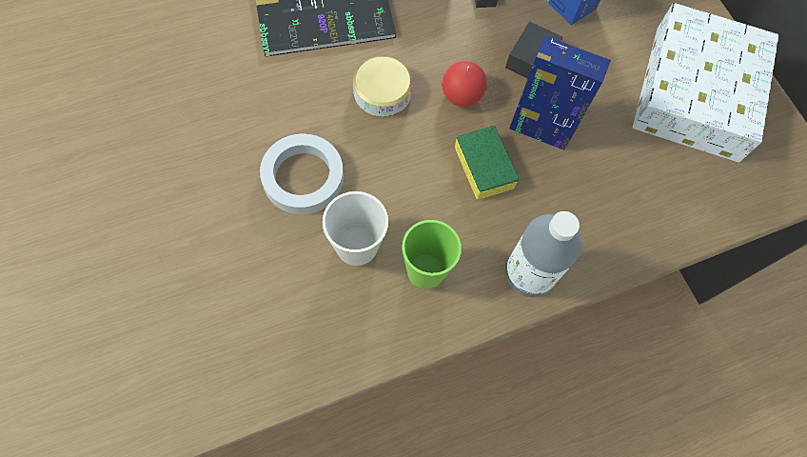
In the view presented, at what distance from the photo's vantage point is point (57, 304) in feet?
2.69

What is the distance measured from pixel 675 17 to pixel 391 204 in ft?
1.65

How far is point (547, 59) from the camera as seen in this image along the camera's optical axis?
78.7 centimetres

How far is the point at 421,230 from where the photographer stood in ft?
2.63

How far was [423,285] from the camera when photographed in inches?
32.48

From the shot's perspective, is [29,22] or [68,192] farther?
[29,22]

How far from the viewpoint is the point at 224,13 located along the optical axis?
1.00 meters

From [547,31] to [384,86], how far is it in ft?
0.86

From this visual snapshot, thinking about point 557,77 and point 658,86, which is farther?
point 658,86

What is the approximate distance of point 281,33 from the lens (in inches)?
38.49

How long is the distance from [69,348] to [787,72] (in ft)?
3.81

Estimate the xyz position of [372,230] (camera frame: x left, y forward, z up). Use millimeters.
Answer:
(41, 861, -3)

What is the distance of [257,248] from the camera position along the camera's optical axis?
85.9 cm

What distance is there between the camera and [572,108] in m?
0.84

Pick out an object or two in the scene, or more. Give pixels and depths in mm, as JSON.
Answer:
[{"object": "box", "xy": [707, 83], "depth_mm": 917}, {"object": "can", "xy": [383, 86], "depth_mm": 922}]

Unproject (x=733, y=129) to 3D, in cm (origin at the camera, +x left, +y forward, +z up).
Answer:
(-45.1, 89.0, 13.6)

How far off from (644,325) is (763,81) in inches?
29.44

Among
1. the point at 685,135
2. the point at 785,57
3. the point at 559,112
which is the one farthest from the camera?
the point at 785,57
